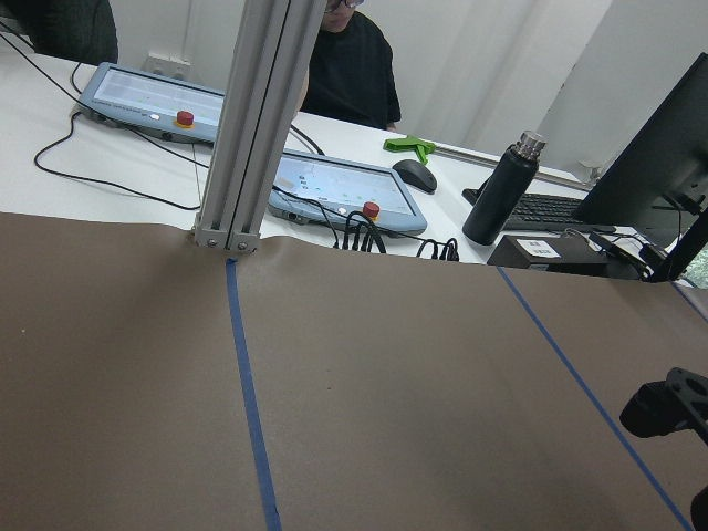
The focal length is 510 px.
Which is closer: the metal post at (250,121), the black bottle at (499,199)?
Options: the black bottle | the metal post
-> the metal post
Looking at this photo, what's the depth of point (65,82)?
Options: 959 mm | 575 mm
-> 959 mm
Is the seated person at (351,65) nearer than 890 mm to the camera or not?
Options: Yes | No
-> No
